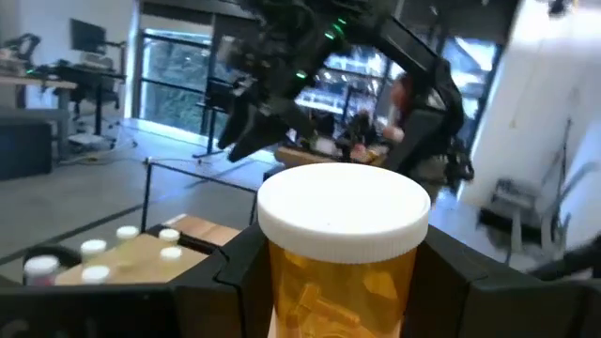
<question>How far is the point at (190,70) from where the picture was taken?
(a) 4.44m
(b) 20.06m
(c) 9.44m</question>
<answer>(a)</answer>
<question>Say which is more distant from the camera: the point at (439,175) or the point at (245,270).
(a) the point at (245,270)
(b) the point at (439,175)</question>
<answer>(b)</answer>
<question>depth from camera for the point at (575,145)
(a) 3.49m
(b) 1.33m
(c) 2.15m
(d) 0.82m</question>
<answer>(a)</answer>
<question>For this image, determine the depth of the point at (480,16).
(a) 3.73m
(b) 5.33m</question>
<answer>(a)</answer>
<question>The point at (101,137) — depth?
(a) 0.99m
(b) 0.51m
(c) 1.92m
(d) 3.74m</question>
<answer>(d)</answer>
